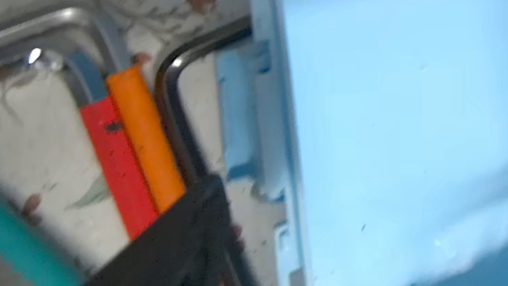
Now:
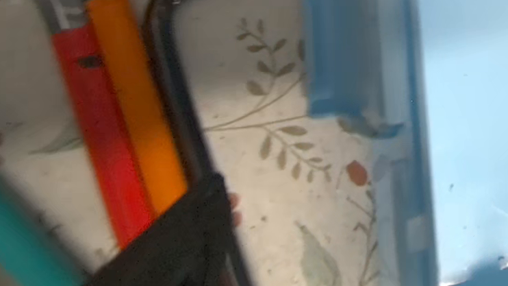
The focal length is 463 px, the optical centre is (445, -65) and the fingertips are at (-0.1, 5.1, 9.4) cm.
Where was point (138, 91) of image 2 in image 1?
[154, 148]
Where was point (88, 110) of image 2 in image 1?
[113, 167]
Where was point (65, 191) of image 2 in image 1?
[96, 237]
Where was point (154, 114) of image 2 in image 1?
[168, 166]
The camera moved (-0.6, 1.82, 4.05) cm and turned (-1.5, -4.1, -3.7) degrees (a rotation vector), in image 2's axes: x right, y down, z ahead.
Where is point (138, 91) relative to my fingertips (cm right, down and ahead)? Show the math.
Same point in image 1: (154, 148)
Lens distortion: small
Without the rotation = (154, 148) rotated by (1.5, 4.1, 3.7) degrees = (189, 108)
Shift in x = 189 − 138 = 51 px
Pixels from centre = 189 − 445 = -256 px
Depth = (focal length × move right − pixels from centre × move ahead) ÷ shift = (463 × (-0.6) − (-256) × 4.05) ÷ 51 = (-277.8 − (-1036.8)) ÷ 51 = 759 ÷ 51 = 14.9 cm
Right of the camera ≈ -9.9 cm
Down from the camera ≈ 4.7 cm
From the fingertips = (right, down, depth) − fingertips = (-9.9, 4.7, 14.9) − (-0.1, 5.1, 9.4) = (-9.8, -0.4, 5.5) cm
Between the fingers? no
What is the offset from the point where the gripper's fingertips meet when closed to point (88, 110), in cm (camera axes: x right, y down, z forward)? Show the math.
Same point in image 1: (113, 167)
Lens distortion: small
Without the rotation = (113, 167) rotated by (1.5, 4.1, 3.7) degrees = (151, 122)
Shift in x = 151 − 88 = 63 px
Pixels from centre = 151 − 445 = -294 px
Depth = (focal length × move right − pixels from centre × move ahead) ÷ shift = (463 × (-0.6) − (-294) × 4.05) ÷ 63 = (-277.8 − (-1190.7)) ÷ 63 = 912.9 ÷ 63 = 14.5 cm
Right of the camera ≈ -11.2 cm
Down from the camera ≈ 5.1 cm
From the fingertips = (right, down, depth) − fingertips = (-11.2, 5.1, 14.5) − (-0.1, 5.1, 9.4) = (-11.1, 0.0, 5.1) cm
Between the fingers? no
